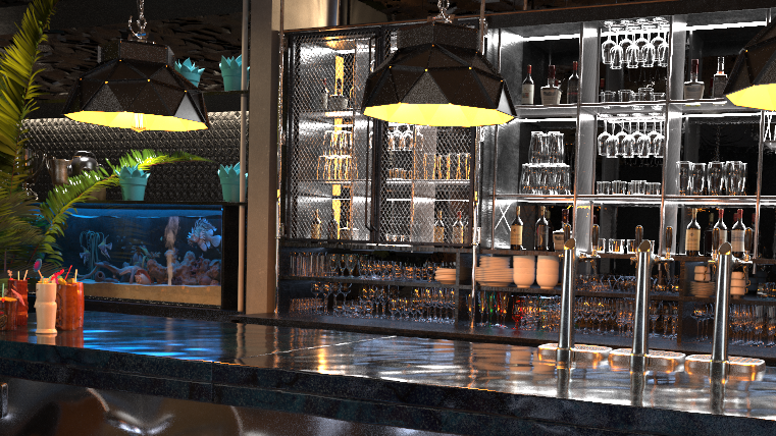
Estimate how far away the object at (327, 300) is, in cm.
647.0
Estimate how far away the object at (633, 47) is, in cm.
577.1
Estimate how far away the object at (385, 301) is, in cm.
656.6
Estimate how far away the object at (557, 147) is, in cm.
602.9
